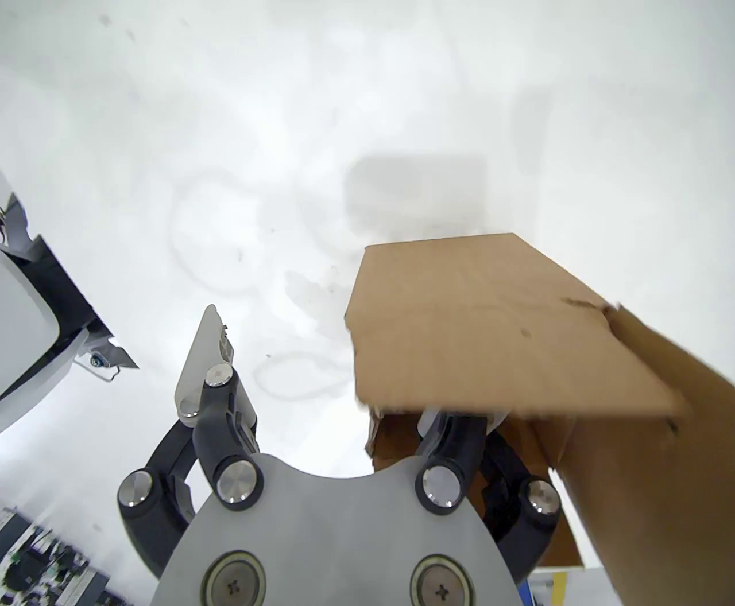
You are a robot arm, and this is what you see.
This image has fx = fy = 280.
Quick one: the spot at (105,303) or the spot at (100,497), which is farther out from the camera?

I'd go with the spot at (100,497).

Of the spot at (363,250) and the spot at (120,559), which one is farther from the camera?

The spot at (120,559) is farther.

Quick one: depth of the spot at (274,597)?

Somewhere near 0.043 meters.

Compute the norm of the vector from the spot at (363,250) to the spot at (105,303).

That's roughly 0.219 meters.

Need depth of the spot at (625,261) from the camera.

About 0.136 meters.

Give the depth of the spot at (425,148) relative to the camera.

It's about 0.131 meters away.

